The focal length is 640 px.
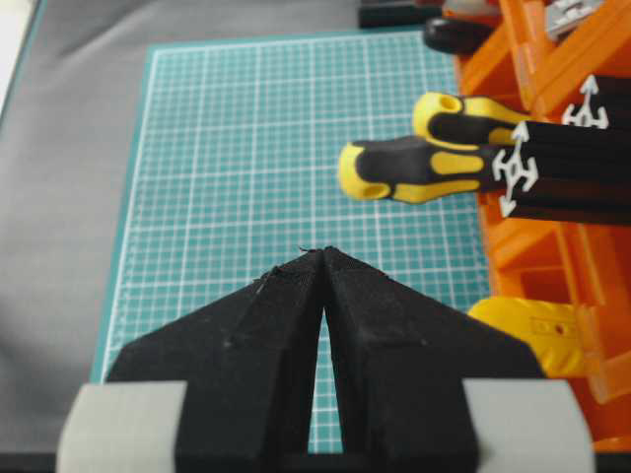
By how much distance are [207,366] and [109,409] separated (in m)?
0.012

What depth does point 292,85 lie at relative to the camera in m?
0.528

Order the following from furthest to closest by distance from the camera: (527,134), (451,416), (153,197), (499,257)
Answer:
(153,197) → (499,257) → (527,134) → (451,416)

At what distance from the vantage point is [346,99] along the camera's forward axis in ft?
1.698

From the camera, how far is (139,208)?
486 millimetres

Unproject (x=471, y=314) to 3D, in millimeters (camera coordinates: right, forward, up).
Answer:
(64, 254, -28)

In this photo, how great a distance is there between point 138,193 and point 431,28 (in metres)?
0.264

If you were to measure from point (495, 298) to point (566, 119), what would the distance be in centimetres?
8.3

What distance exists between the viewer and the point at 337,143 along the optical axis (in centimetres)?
49.9

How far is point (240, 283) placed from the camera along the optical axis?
0.449m

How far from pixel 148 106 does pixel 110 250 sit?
13.2 cm

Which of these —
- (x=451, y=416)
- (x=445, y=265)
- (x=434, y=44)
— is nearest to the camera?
(x=451, y=416)

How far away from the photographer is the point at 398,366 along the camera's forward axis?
0.075 metres

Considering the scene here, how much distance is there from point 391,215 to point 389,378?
1.305 feet

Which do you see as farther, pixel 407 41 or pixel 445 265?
pixel 407 41

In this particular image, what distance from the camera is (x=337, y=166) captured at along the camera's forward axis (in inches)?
19.25

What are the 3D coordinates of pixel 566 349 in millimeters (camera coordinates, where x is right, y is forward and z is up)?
(100, 251, -41)

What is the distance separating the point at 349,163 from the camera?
27.9 cm

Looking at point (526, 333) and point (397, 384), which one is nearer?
point (397, 384)

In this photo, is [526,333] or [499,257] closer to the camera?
[526,333]

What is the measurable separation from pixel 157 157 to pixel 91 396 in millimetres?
457

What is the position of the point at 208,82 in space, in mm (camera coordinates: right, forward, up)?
(-86, 537, 137)

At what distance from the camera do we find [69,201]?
1.629 ft
